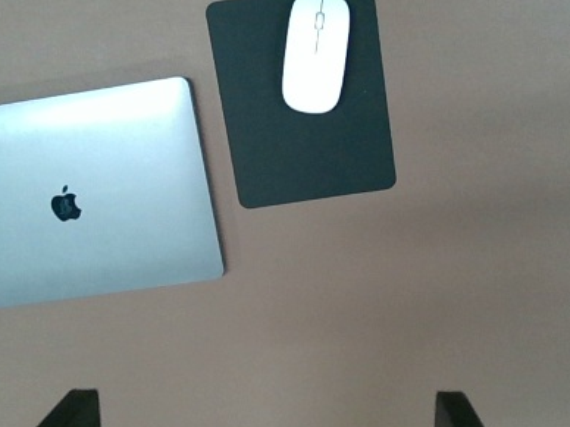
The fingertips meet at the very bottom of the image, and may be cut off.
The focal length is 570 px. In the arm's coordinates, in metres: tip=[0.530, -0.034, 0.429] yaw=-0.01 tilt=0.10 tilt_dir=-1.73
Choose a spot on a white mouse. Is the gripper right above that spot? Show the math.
White mouse: at (319, 22)
Where the gripper would land: (299, 185)
Error right in the picture ≈ 0.022 m
Error up in the picture ≈ 0.159 m
Picture right, in the arm's axes = (cos(yaw), sin(yaw)) = (cos(-0.01), sin(-0.01)) = (1.000, -0.010)
Picture up, in the arm's axes = (-sin(yaw), cos(yaw)) = (0.010, 1.000)
Move = error right × picture right + error up × picture up = 0.022 × (1.000, -0.010) + 0.159 × (0.010, 1.000) = (0.024, 0.159) m
Target = tip + move = (0.530, -0.034) + (0.024, 0.159) = (0.554, 0.125) m
Distance to move = √(0.024² + 0.159²) = 0.161 m
Lined up (within 0.02 m)? 0.161 ≥ 0.02, so no
